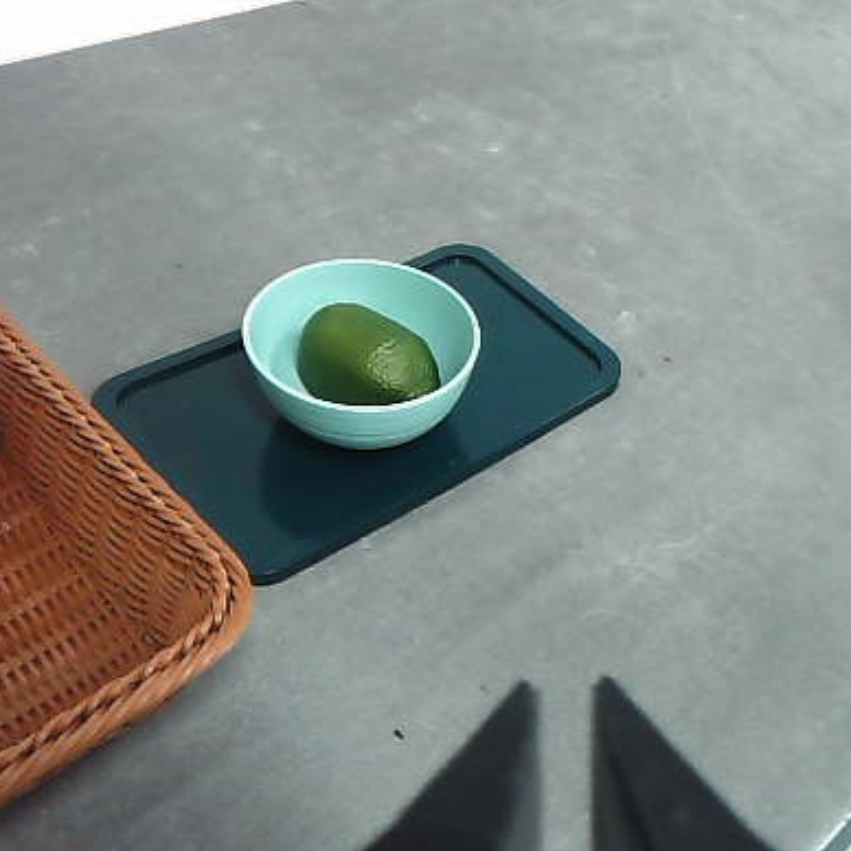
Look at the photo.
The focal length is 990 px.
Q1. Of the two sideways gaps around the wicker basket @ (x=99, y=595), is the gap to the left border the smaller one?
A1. yes

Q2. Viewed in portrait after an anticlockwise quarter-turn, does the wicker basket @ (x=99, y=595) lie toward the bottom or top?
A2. bottom

